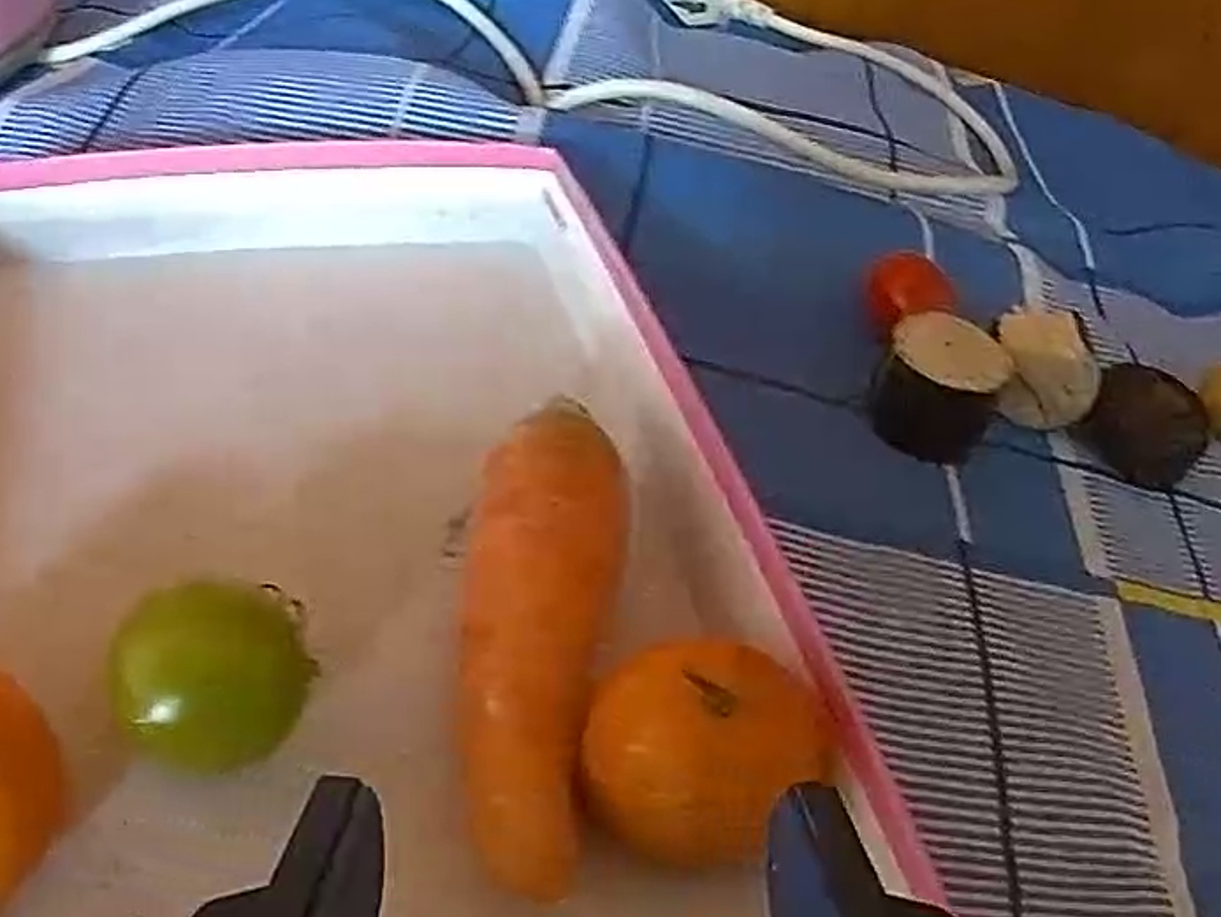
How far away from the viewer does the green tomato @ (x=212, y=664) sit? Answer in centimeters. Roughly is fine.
Roughly 16 cm.

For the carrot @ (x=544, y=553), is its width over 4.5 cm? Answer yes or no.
No.

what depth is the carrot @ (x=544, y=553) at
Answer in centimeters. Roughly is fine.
Maybe 19 cm.

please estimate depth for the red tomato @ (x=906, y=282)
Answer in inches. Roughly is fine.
That's 12 in.

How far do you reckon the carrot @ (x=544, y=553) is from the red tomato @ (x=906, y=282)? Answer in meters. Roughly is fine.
Around 0.16 m.

